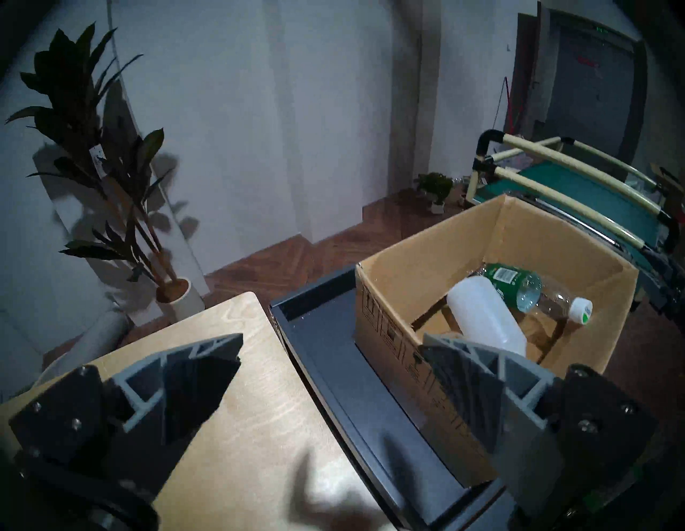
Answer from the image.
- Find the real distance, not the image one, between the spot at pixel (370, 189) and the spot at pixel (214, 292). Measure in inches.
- 67.7 in
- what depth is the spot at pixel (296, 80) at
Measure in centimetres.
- 142.1 cm
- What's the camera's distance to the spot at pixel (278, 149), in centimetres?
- 179.8 cm
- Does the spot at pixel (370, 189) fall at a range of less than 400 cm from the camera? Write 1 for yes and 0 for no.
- 1
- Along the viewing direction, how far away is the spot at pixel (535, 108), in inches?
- 108.3 in
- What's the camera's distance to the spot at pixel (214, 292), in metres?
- 1.827 m
